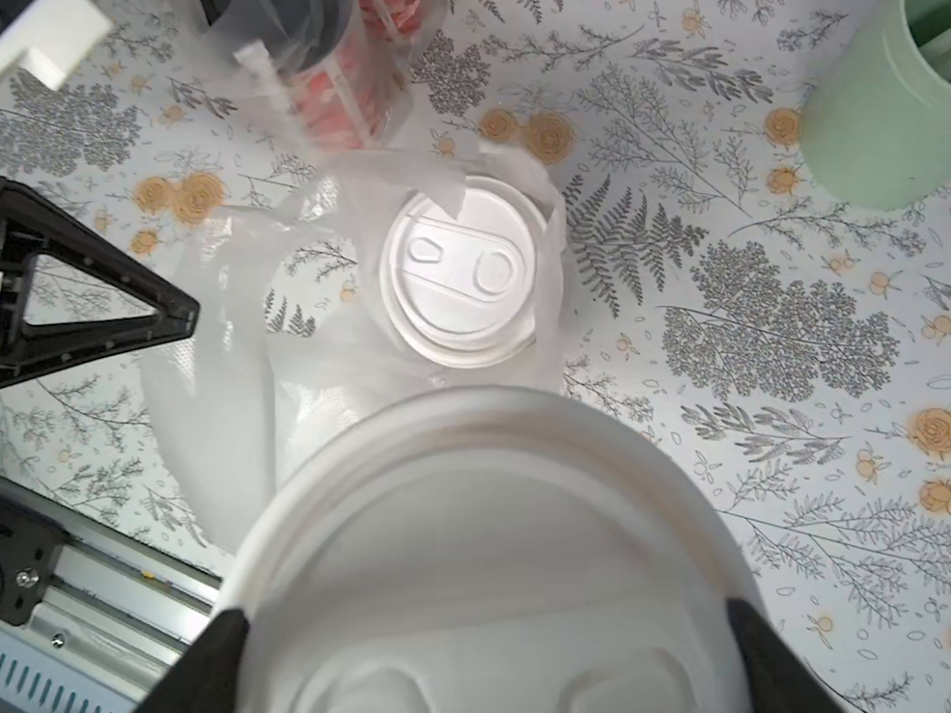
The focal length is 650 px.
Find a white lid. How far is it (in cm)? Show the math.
Pixel: (457, 261)
Endpoints: (383, 265), (535, 276)
Apparent size = sqrt((535 - 383)^2 + (276 - 265)^2) = 152 px
Real size ≈ 7.1 cm
Depth = focal length * real size / apparent size = 650 * 7.1 / 152 = 30.4 cm
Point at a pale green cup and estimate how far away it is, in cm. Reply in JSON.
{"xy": [894, 129], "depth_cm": 37.2}
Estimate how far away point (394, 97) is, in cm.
52.8
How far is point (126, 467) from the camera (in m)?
0.50
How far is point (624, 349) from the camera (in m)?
0.47
